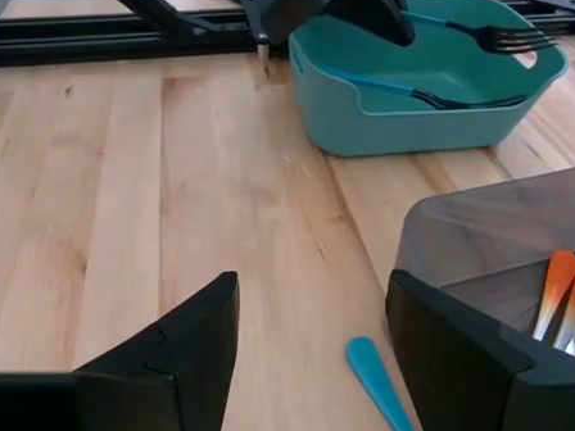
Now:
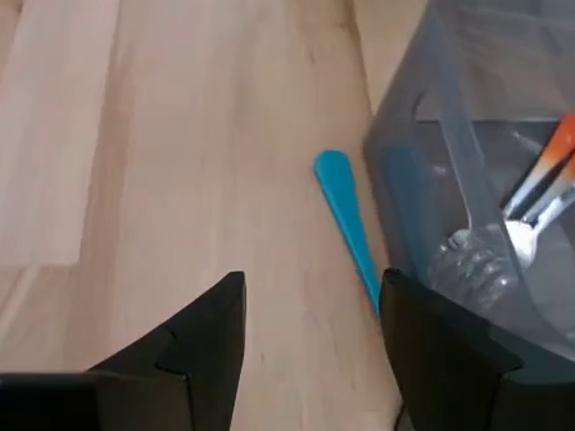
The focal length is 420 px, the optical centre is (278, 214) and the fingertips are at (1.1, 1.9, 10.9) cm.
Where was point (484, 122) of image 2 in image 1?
[481, 277]
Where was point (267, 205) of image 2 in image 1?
[312, 402]
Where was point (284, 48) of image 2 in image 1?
[296, 250]
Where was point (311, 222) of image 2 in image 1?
[354, 410]
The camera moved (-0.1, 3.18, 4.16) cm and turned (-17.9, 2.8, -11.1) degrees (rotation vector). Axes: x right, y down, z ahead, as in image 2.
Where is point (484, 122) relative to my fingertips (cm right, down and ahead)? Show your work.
In image 1: (481, 277)
Lens distortion: small
With the camera's turn undone = (481, 277) rotated by (17.9, -2.8, 11.1) degrees = (451, 181)
Disparity in y = 181 - 122 = 59 px
Pixels from centre = 181 - 214 = -33 px
Depth = (focal length · move down - pixels from centre · move ahead) / disparity = (420 · 3.18 - (-33) · 4.16) / 59 = (1335.6 - (-137.28)) / 59 = 1472.88 / 59 = 25.0 cm
Right of the camera = (x - centre x) · depth / focal length = (484 - 278) · 25.0 / 420 = 12.3 cm
Down from the camera = (y - centre y) · depth / focal length = (122 - 214) · 25.0 / 420 = -5.5 cm
From the fingertips = (right, down, depth) - fingertips = (12.3, -5.5, 25.0) - (1.1, 1.9, 10.9) = (11.2, -7.4, 14.1) cm
If I closed now, would that point be between the fingertips? no
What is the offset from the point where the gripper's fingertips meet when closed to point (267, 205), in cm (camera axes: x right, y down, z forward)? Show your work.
In image 1: (312, 402)
Lens distortion: small
With the camera's turn undone = (312, 402) rotated by (17.9, -2.8, 11.1) degrees = (268, 261)
Disparity in y = 261 - 205 = 56 px
Pixels from centre = 261 - 214 = 47 px
Depth = (focal length · move down - pixels from centre · move ahead) / disparity = (420 · 3.18 - 47 · 4.16) / 56 = (1335.6 - 195.52) / 56 = 1140.08 / 56 = 20.4 cm
Right of the camera = (x - centre x) · depth / focal length = (267 - 278) · 20.4 / 420 = -0.5 cm
Down from the camera = (y - centre y) · depth / focal length = (205 - 214) · 20.4 / 420 = -0.4 cm
From the fingertips = (right, down, depth) - fingertips = (-0.5, -0.4, 20.4) - (1.1, 1.9, 10.9) = (-1.6, -2.3, 9.5) cm
If I closed now, would that point be between the fingertips? no
